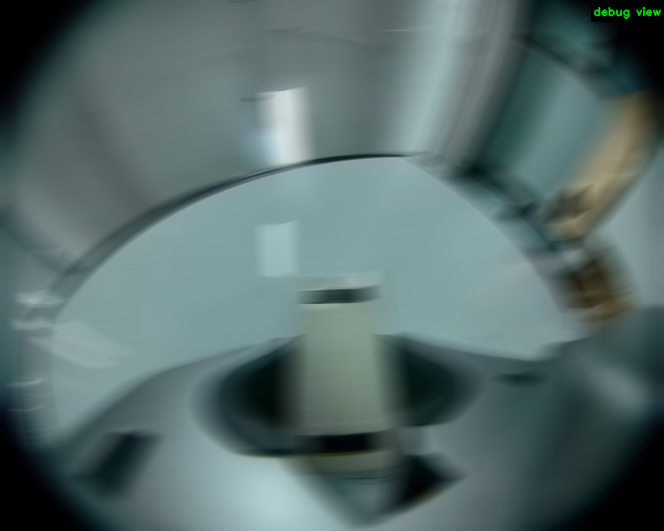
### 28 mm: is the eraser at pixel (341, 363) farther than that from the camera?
Yes.

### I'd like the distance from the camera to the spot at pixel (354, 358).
About 69 mm.

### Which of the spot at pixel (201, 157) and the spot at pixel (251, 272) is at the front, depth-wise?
The spot at pixel (251, 272).

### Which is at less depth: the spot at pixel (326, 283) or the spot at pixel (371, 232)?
The spot at pixel (326, 283).

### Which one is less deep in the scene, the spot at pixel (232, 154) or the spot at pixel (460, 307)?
The spot at pixel (460, 307).

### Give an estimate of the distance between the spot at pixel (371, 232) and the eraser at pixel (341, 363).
About 145 mm.

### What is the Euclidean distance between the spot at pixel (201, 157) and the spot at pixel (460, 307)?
About 1786 mm.

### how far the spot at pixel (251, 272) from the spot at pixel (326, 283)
About 74 mm.

